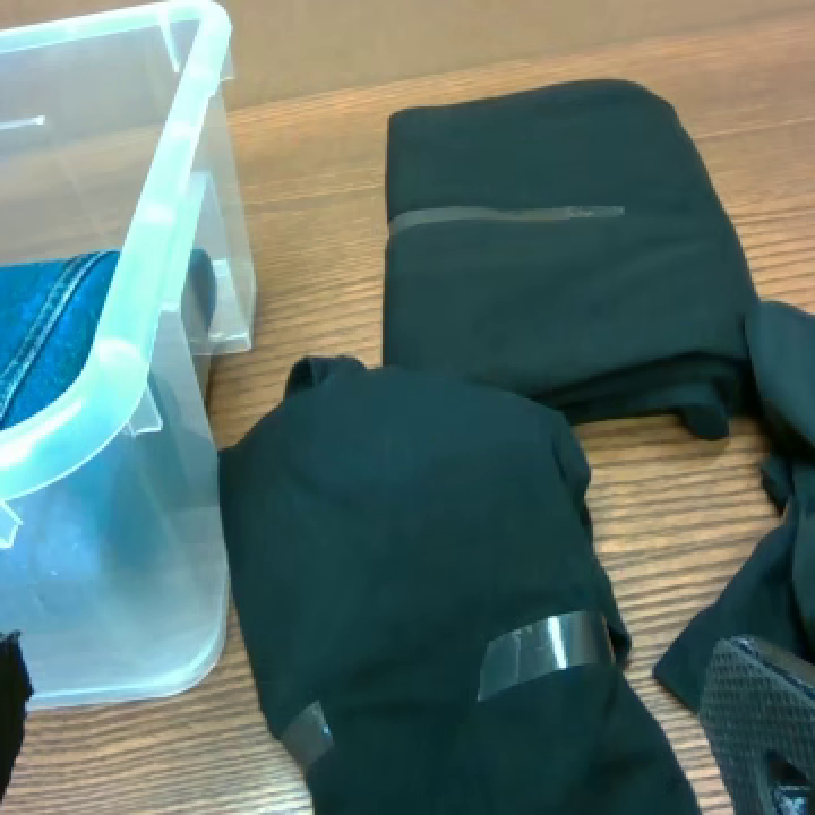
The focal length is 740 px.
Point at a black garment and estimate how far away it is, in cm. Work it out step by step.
Location: (408, 533)
Edge pixels: (251, 666), (594, 556)
Size in pixels = √((594 - 251)² + (666 - 556)²) = 360 px
Actual size ≈ 10.4 cm
Depth = focal length · actual size / size in pixels = 740 · 10.4 / 360 = 21.4 cm
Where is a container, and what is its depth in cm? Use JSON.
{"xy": [41, 127], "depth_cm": 35.2}
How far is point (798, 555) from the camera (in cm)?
22.2
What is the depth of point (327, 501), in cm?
23.0
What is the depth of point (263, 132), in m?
0.538
